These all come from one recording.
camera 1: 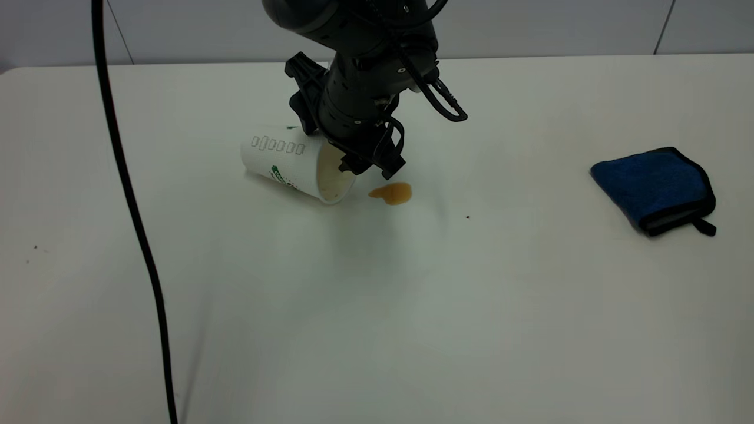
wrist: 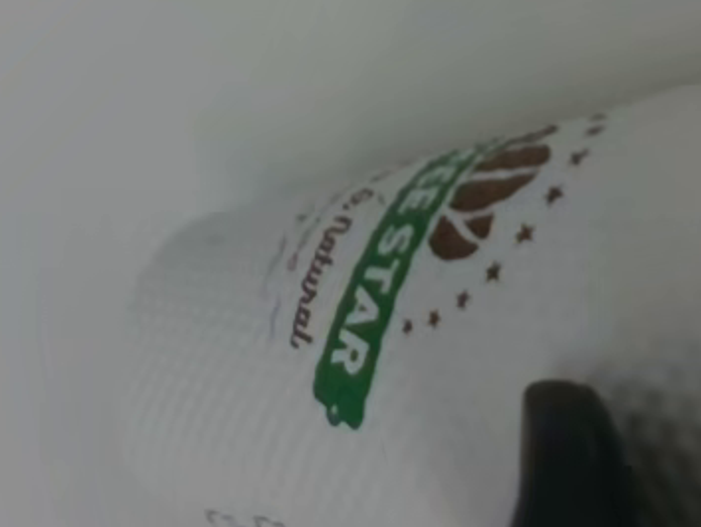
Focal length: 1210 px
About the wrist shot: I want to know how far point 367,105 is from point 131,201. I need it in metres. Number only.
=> 0.069
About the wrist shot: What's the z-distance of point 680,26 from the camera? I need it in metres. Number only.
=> 0.201
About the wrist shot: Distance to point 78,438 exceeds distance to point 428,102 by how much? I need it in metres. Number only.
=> 0.077
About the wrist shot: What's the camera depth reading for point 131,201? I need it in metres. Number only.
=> 0.280
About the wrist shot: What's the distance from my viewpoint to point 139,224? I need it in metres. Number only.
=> 0.280
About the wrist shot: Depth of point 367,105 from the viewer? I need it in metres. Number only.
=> 0.239
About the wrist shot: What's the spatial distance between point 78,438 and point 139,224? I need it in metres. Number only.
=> 0.062
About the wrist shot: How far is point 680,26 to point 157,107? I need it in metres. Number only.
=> 0.119
